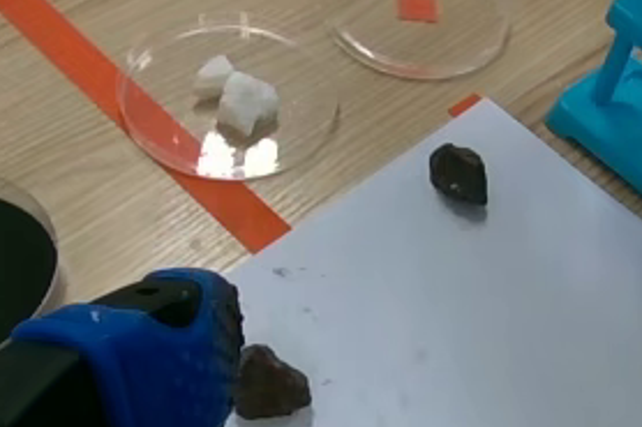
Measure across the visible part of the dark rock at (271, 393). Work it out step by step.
Real size ≈ 2.4 cm
Opposite edges: (271, 349), (271, 418)
Size in the image = 418 − 349 = 69 px
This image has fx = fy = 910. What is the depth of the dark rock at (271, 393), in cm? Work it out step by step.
Distance = focal length × real size ÷ size in the image = 910 × 2.4 ÷ 69 = 31.7 cm
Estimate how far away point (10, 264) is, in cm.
33.1
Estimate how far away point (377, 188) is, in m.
0.382
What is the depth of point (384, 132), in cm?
40.1
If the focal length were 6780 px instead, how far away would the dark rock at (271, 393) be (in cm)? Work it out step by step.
Distance = focal length × real size ÷ size in the image = 6780 × 2.4 ÷ 69 = 235.8 cm
